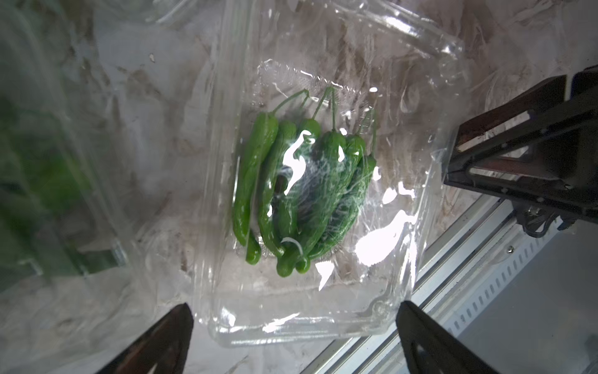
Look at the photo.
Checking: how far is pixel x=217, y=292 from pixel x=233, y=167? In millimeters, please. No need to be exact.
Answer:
~95 mm
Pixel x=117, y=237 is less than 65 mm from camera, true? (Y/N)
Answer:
N
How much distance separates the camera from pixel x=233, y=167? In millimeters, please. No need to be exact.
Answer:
~154 mm
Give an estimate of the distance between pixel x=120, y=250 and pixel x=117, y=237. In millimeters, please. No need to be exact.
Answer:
~9 mm
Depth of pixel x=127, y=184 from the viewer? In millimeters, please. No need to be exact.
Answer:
~137 mm
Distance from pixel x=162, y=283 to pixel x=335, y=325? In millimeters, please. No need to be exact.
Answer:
~163 mm
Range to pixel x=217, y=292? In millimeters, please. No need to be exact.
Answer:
~169 mm
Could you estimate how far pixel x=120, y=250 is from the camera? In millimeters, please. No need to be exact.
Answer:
~143 mm
